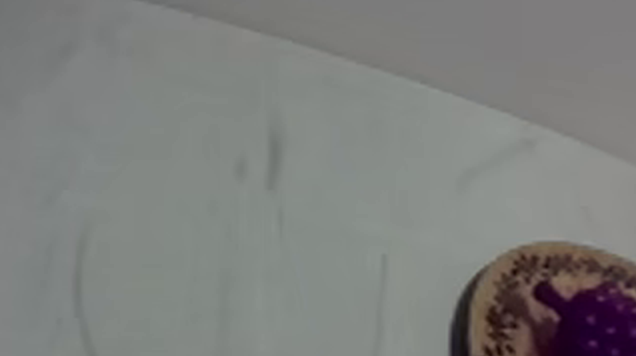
In camera coordinates, the spot at (133,283) has a depth of 386 mm.
The spot at (625,233) has a depth from the camera of 641 mm.
The spot at (287,145) and the spot at (577,307) sit about 227 mm from each other.
The distance from the camera to the spot at (287,145) is 542 mm.
The actual distance between the spot at (13,267) and the spot at (133,283) is close to 62 mm.
Of the spot at (13,267) and the spot at (553,345), the camera is farther from the spot at (553,345).
Out of the spot at (39,47) and the spot at (577,307), closest to the camera is the spot at (577,307).
